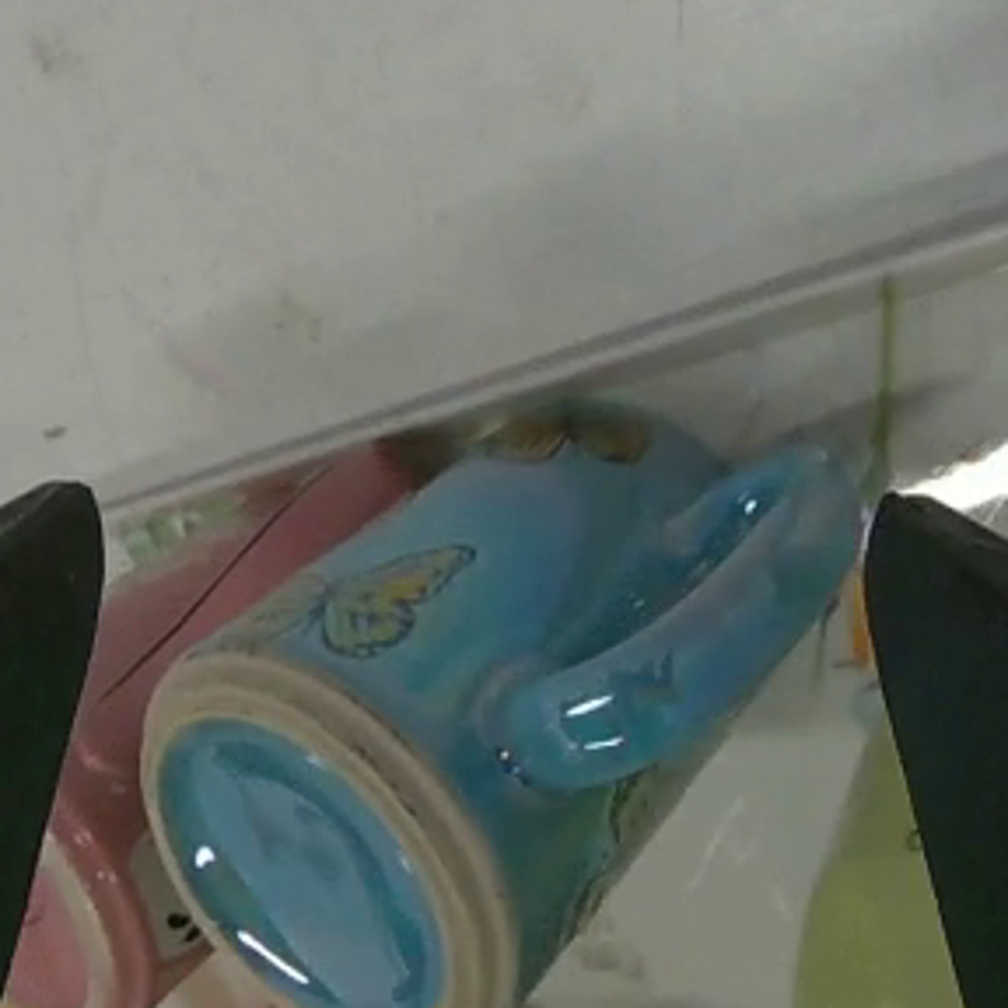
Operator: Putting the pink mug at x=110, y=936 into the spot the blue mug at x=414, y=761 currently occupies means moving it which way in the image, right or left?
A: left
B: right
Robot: B
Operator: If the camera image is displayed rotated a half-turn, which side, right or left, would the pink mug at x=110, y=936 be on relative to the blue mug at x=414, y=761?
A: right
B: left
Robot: A
